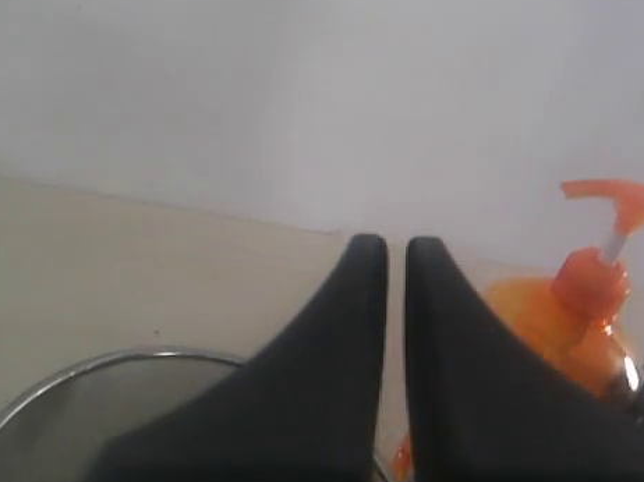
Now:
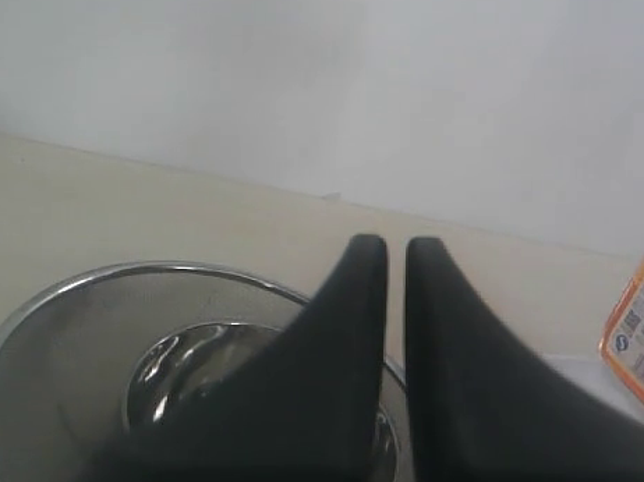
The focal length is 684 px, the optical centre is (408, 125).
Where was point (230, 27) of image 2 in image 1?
[233, 70]
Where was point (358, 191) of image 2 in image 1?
[364, 224]
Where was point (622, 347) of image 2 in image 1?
hidden
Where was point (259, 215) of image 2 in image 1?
[261, 254]
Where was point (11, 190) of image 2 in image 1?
[13, 240]
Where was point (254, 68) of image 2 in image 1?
[257, 109]
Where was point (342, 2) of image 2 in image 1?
[346, 43]
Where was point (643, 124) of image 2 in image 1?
out of view
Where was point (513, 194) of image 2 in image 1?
[522, 225]
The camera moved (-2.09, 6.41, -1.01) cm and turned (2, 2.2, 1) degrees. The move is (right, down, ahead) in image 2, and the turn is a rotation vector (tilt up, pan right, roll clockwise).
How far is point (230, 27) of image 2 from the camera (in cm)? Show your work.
Same point in image 1: (233, 70)
Lens distortion: small
With the camera's turn undone = (233, 70) rotated by (-2, -2.2, -1) degrees = (204, 97)
Parallax in y = 97 - 27 = 70 px
Pixels from centre = 97 - 125 = -28 px
Depth = (focal length * move down - pixels from centre * move ahead) / parallax = (684 * 6.41 - (-28) * (-1.01)) / 70 = (4384.44 - 28.28) / 70 = 4356.16 / 70 = 62.2 cm
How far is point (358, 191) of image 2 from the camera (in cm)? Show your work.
Same point in image 1: (364, 224)
Lens distortion: small
With the camera's turn undone = (364, 224) rotated by (-2, -2.2, -1) degrees = (339, 250)
Parallax in y = 250 - 191 = 59 px
Pixels from centre = 250 - 125 = 125 px
Depth = (focal length * move down - pixels from centre * move ahead) / parallax = (684 * 6.41 - 125 * (-1.01)) / 59 = (4384.44 - (-126.25)) / 59 = 4510.69 / 59 = 76.5 cm
